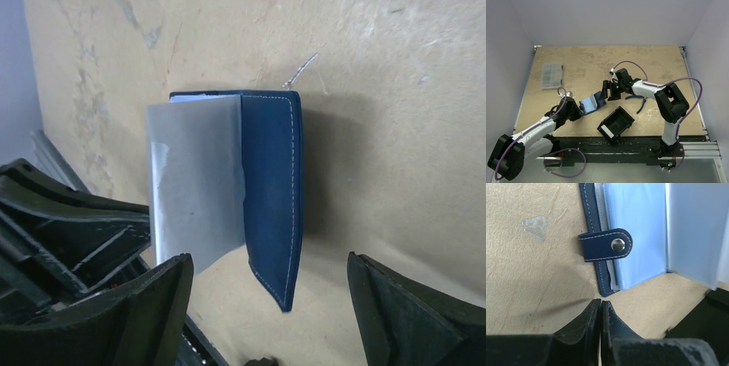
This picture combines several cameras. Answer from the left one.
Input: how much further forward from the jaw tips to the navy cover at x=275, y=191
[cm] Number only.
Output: 3.7
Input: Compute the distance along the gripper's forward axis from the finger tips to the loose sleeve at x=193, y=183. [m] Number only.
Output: 0.051
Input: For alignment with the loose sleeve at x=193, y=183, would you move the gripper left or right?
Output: left
